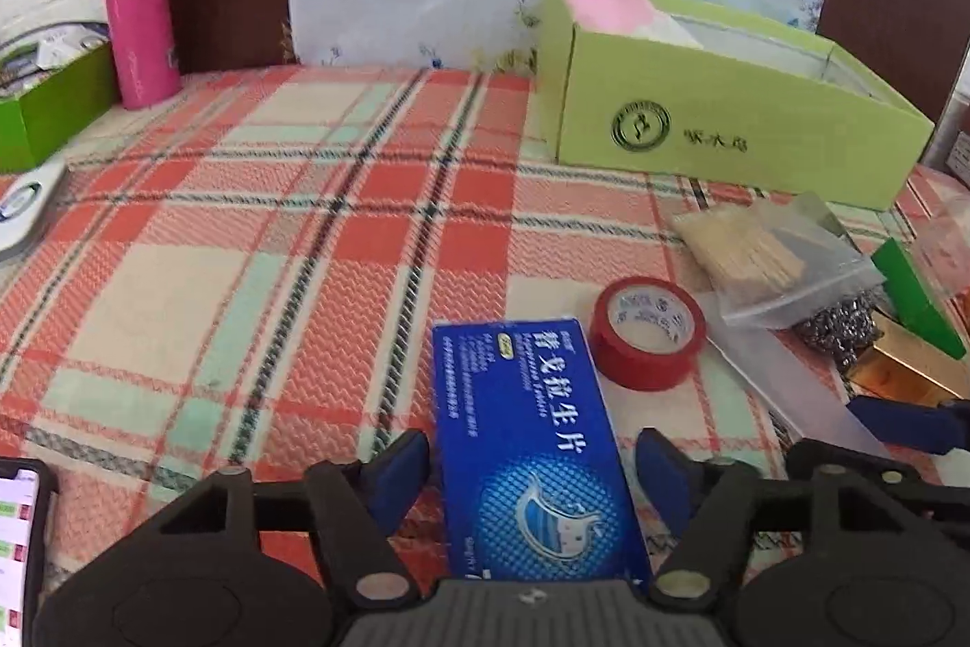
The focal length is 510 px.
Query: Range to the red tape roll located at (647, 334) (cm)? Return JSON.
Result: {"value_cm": 19.7}
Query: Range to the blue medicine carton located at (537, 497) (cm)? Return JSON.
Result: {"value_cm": 13.1}
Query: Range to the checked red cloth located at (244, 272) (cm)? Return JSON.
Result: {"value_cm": 21.0}
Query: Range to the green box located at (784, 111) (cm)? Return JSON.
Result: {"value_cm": 26.9}
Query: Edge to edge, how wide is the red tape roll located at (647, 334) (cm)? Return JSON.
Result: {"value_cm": 4.4}
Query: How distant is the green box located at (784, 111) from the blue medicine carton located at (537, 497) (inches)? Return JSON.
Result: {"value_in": 10.7}
